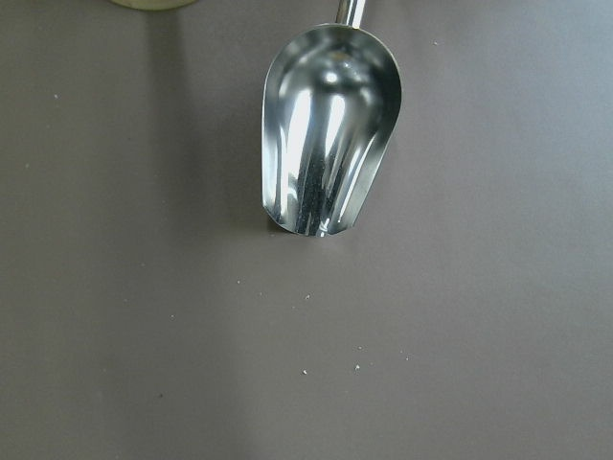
In this photo, does the point at column 68, row 240 lie less than 55cm from the point the shot was taken from?
=> yes
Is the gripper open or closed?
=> The gripper can't be seen in the photo, so there's no telling.
How far from the camera would you say the point at column 5, row 60 is?
=> Close to 34.0cm.
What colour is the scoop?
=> Shiny silver
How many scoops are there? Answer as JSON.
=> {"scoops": 1}
depth from camera for the metal scoop at pixel column 330, row 139
=> I'd estimate 32.3cm.
